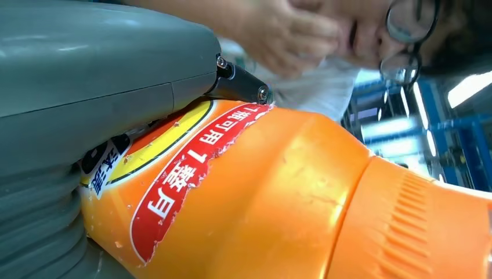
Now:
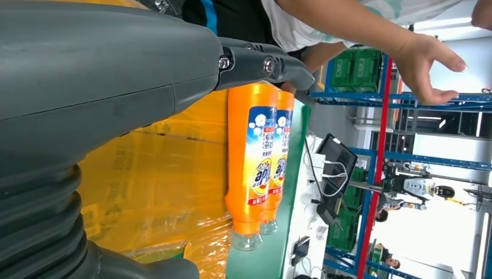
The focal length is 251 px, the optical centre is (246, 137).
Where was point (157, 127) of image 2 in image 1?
hidden
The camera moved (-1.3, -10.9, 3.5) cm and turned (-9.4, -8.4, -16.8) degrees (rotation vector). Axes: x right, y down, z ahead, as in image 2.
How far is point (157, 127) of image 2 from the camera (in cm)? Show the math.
Match in image 1: hidden, so can't triangulate
Depth ≈ 30.0 cm
